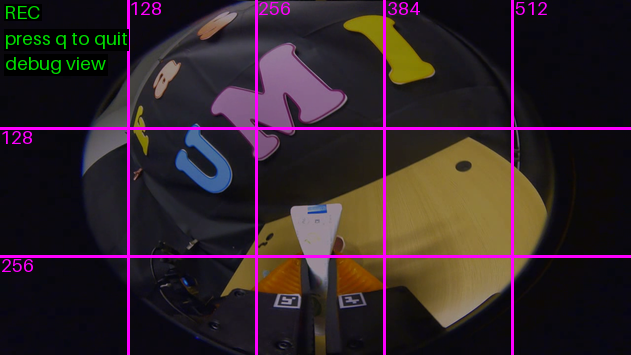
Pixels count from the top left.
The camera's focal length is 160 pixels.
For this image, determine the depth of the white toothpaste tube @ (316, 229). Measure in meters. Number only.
0.117

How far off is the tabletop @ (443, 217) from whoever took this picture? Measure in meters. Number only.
0.251

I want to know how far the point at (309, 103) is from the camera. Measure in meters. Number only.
0.381

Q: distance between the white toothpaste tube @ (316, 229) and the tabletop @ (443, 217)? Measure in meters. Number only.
0.309

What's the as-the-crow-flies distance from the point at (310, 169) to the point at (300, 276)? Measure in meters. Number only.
0.458

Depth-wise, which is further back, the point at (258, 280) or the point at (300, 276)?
point at (258, 280)

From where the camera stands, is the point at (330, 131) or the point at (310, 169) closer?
point at (330, 131)

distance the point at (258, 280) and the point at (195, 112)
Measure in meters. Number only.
0.740

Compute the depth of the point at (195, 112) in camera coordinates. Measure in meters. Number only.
0.398

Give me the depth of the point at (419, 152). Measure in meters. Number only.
0.435

